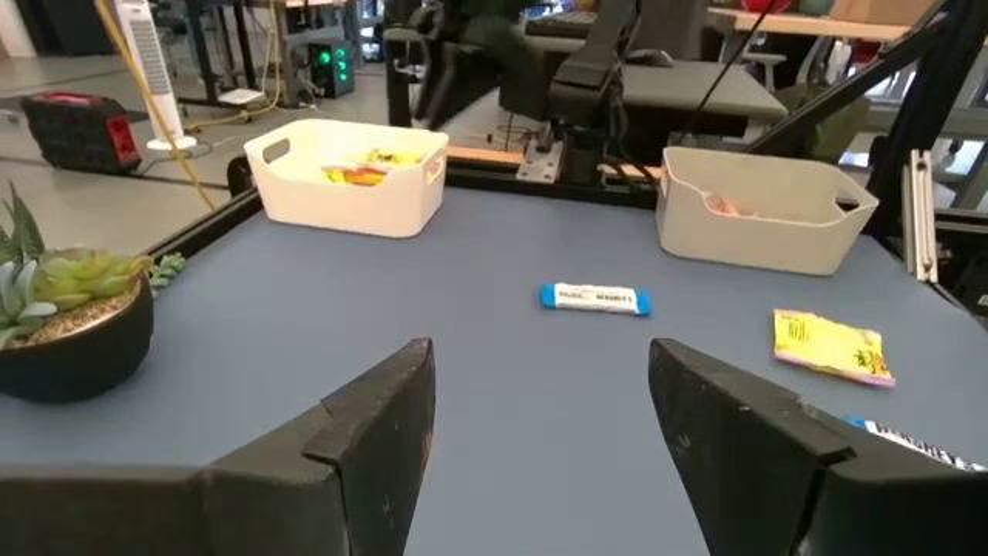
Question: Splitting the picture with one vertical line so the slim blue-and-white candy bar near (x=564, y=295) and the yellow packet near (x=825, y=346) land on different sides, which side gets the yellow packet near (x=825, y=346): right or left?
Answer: Right.

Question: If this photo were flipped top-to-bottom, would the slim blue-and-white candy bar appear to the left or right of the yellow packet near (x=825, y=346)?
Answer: Left.

